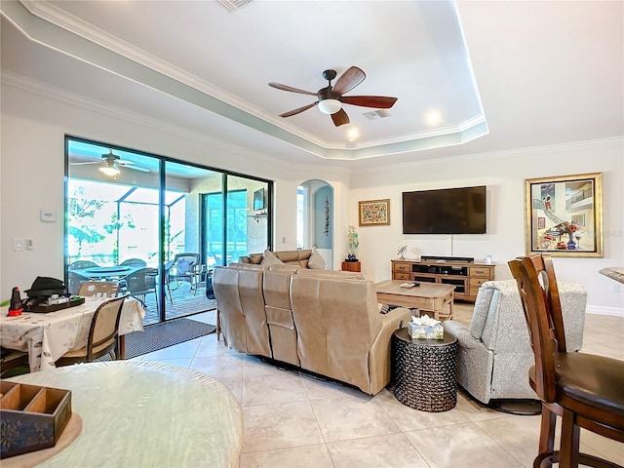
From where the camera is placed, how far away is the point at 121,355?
2.65 m

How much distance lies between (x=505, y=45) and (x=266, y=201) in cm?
459

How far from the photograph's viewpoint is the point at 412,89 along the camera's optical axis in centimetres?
383

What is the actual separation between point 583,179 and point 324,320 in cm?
507

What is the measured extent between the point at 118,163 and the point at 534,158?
21.0 ft

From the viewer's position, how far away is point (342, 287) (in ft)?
7.41

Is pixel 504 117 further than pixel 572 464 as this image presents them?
Yes

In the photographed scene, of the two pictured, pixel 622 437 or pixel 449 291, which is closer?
pixel 622 437

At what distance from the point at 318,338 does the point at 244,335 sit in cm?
87

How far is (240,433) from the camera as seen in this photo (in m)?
0.81

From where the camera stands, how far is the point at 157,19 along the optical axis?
2.60 metres

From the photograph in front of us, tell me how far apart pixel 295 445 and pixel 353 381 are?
657 millimetres

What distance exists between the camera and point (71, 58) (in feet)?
8.84

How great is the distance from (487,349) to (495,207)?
4.27 metres

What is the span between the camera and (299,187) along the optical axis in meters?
8.23

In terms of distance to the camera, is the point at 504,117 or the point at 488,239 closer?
the point at 504,117

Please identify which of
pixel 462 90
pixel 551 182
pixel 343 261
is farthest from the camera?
pixel 343 261

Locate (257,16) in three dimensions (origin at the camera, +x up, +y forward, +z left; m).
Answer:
(1.77, 2.57, 0.44)

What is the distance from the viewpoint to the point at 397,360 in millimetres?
2344

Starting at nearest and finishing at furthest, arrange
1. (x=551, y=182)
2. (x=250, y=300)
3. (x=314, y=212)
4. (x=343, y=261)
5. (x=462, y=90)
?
1. (x=250, y=300)
2. (x=462, y=90)
3. (x=551, y=182)
4. (x=343, y=261)
5. (x=314, y=212)

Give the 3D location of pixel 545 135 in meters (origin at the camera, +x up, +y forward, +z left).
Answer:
(1.45, 4.62, -3.41)

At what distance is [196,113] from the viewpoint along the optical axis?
12.7 feet

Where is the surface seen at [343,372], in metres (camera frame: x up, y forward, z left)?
(-1.06, 2.41, -0.24)
